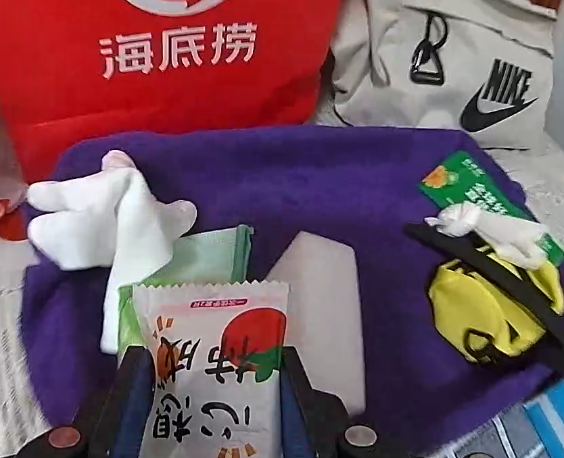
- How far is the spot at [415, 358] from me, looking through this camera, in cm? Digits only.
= 22.1
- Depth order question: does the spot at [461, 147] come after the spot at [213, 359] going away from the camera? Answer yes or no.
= yes
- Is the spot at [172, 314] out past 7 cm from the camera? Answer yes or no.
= yes
